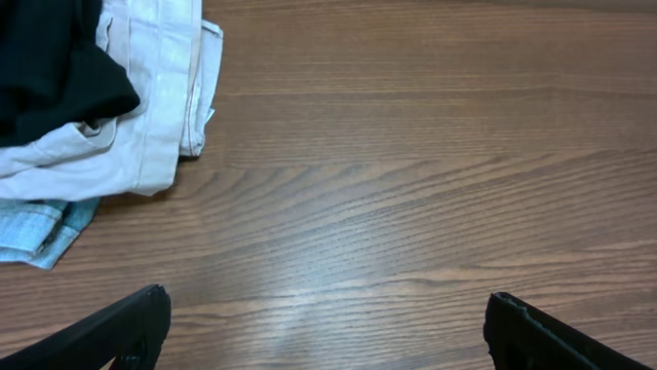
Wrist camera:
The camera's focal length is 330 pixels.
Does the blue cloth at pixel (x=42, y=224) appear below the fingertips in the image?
no
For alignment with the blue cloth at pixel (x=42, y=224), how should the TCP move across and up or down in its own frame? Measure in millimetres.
left 206 millimetres, down 57 millimetres
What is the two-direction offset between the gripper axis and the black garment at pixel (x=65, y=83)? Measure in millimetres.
left 179 millimetres, up 36 millimetres
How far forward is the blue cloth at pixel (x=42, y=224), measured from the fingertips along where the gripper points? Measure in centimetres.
12.9 centimetres
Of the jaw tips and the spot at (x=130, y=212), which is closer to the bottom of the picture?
the jaw tips
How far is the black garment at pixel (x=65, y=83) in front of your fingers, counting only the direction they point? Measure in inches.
6.3 inches
